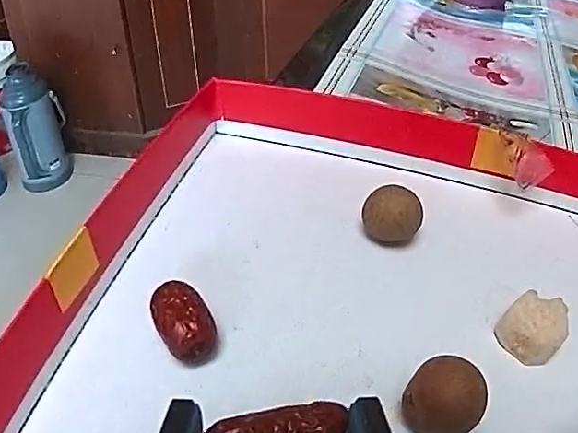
Operator: Is it left or right that the dark red date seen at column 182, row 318 needs to move in order to be horizontally centred in the image?
Robot: right
Operator: Quick one: the dark red date wider than 3.5 centimeters? Yes or no?
Robot: no
